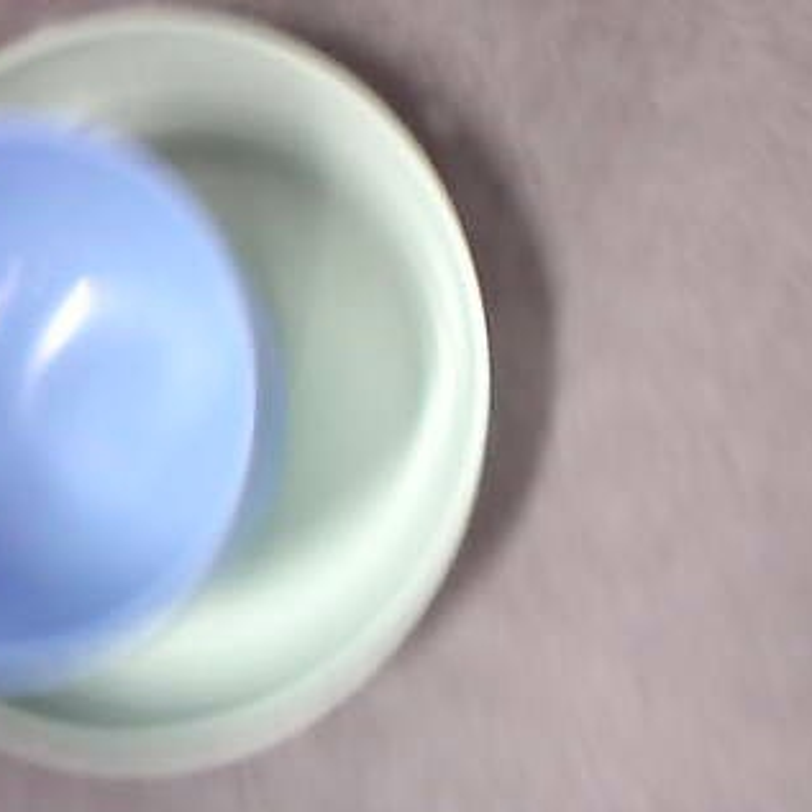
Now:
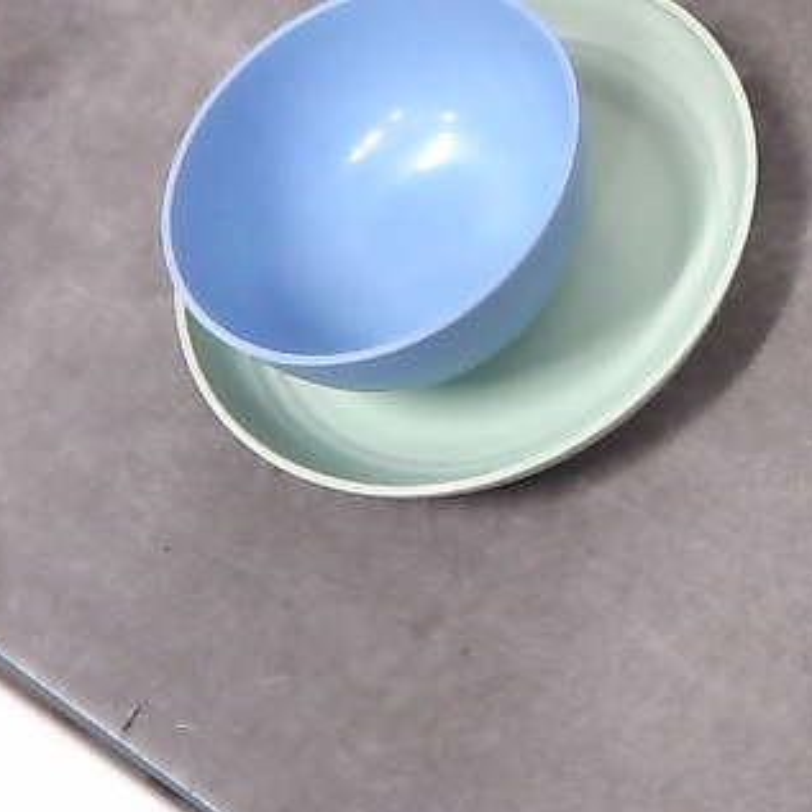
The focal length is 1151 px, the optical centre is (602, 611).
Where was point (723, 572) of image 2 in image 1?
[534, 773]
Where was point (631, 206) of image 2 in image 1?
[349, 334]
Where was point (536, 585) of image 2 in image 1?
[337, 806]
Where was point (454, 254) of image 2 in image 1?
[151, 418]
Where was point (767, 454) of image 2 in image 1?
[558, 632]
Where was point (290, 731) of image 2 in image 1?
out of view
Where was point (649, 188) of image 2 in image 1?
[366, 309]
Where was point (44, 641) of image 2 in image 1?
out of view
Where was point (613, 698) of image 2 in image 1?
out of view
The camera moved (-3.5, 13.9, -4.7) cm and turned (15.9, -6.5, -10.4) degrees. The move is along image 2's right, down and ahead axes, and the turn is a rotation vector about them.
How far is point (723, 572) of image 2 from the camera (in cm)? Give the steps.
In image 1: (534, 773)
Lens distortion: small
With the camera's turn undone = (534, 773) rotated by (-15.9, 6.5, 10.4) degrees = (604, 1115)
Shift in y = 1115 - 572 = 543 px
Pixels from centre = 1115 - 611 = 504 px
Depth = (focal length · move down - pixels from centre · move ahead) / shift = (1151 · 13.9 - 504 · (-4.7)) / 543 = (15998.9 - (-2368.8)) / 543 = 18367.7 / 543 = 33.8 cm
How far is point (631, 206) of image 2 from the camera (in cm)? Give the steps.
In image 1: (349, 334)
Lens distortion: small
With the camera's turn undone = (349, 334) rotated by (-15.9, 6.5, 10.4) degrees = (512, 632)
Shift in y = 632 - 206 = 426 px
Pixels from centre = 632 - 611 = 21 px
Depth = (focal length · move down - pixels from centre · move ahead) / shift = (1151 · 13.9 - 21 · (-4.7)) / 426 = (15998.9 - (-98.7)) / 426 = 16097.6 / 426 = 37.8 cm
